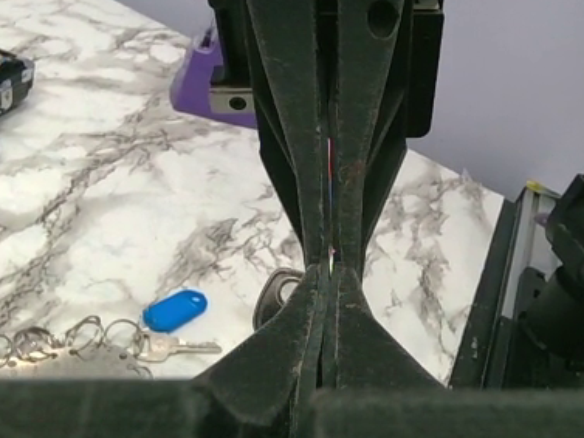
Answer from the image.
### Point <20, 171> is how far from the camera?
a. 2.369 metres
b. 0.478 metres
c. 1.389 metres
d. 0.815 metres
b. 0.478 metres

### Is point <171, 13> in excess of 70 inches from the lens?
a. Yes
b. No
b. No

